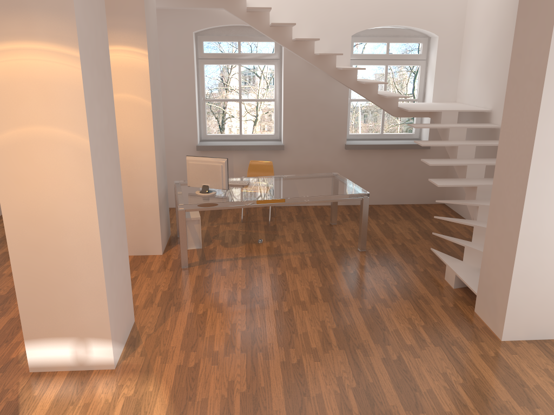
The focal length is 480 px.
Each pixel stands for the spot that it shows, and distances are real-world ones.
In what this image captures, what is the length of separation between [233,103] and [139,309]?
5581mm

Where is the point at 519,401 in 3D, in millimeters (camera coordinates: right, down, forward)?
(1684, 1349, 3336)

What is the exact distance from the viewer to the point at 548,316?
401cm

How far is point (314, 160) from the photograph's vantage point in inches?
296

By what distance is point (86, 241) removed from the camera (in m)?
3.34

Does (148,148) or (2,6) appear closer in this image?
(2,6)

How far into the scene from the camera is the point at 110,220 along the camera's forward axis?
359 centimetres

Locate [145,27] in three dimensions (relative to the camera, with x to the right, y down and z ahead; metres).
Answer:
(-1.37, -1.88, 5.02)

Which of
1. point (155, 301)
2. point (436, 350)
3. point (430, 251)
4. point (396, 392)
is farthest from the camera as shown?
point (430, 251)

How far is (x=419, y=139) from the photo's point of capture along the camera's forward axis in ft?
25.9

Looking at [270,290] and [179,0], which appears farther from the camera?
[179,0]

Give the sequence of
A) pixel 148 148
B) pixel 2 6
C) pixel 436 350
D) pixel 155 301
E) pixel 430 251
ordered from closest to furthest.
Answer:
pixel 2 6 < pixel 436 350 < pixel 155 301 < pixel 148 148 < pixel 430 251

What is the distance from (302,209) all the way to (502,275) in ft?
12.6

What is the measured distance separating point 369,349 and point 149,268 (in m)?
2.70

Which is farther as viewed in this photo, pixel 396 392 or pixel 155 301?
pixel 155 301

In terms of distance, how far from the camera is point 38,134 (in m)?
3.10

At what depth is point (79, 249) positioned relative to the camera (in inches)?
132

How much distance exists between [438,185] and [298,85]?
2832mm

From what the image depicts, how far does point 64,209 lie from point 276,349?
1951mm

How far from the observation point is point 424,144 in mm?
5804

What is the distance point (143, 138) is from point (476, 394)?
4.08 m

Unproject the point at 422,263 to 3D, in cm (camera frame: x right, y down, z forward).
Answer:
(169, 66, 556)

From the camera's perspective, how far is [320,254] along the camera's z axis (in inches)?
229
